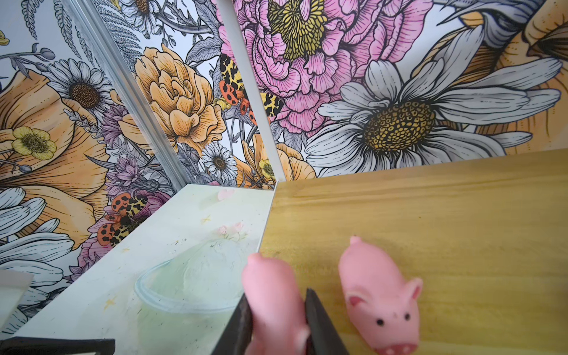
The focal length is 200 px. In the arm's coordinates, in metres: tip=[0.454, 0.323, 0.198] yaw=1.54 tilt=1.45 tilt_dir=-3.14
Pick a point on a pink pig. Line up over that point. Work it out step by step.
Pink pig: at (381, 297)
Going straight down, the gripper lands at: (276, 301)
Error right in the picture ≈ 0.046 m
Error up in the picture ≈ -0.004 m
Picture right, in the arm's axes = (cos(yaw), sin(yaw)) = (cos(1.54), sin(1.54)) = (0.031, 1.000)
Picture up, in the arm's axes = (-sin(yaw), cos(yaw)) = (-1.000, 0.031)
Move = error right · picture right + error up · picture up = 0.046 · (0.031, 1.000) + (-0.004) · (-1.000, 0.031) = (0.005, 0.046) m
Goal = tip + move = (0.454, 0.323) + (0.005, 0.046) = (0.459, 0.369) m
Distance to move = √(0.005² + 0.046²) = 0.046 m
Lined up to begin with (within 0.02 m)? 0.046 ≥ 0.02, so no
